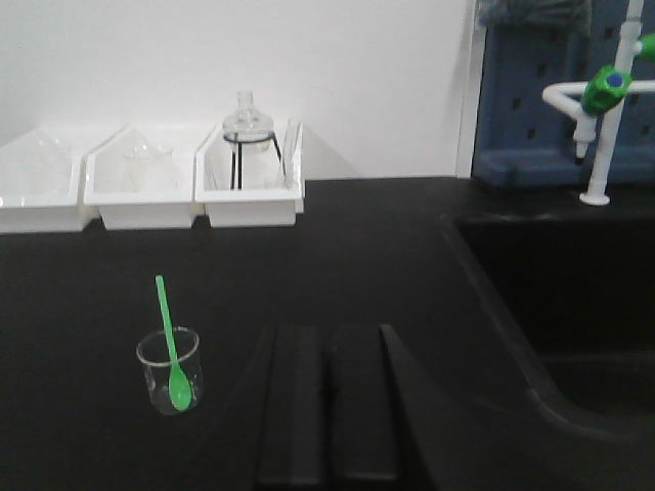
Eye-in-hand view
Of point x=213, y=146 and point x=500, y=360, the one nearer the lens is point x=500, y=360.
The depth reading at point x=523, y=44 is eight hundred forty-three millimetres.
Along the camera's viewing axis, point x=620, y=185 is eight hundred seventy-seven millimetres out.
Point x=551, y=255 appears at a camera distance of eight hundred one millimetres.
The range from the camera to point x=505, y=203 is eight hundred thirty-two millimetres.
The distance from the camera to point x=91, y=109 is eight hundred ninety-seven millimetres.
